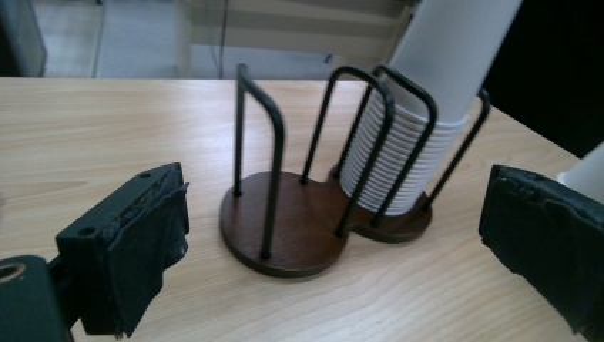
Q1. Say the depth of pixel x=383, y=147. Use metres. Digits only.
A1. 0.245

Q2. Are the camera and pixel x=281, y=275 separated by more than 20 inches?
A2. no

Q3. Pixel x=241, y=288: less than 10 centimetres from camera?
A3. no

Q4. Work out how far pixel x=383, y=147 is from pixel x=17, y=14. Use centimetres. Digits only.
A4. 170.2

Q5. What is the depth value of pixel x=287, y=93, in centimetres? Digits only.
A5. 46.0

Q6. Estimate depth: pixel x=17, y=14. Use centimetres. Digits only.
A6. 125.6

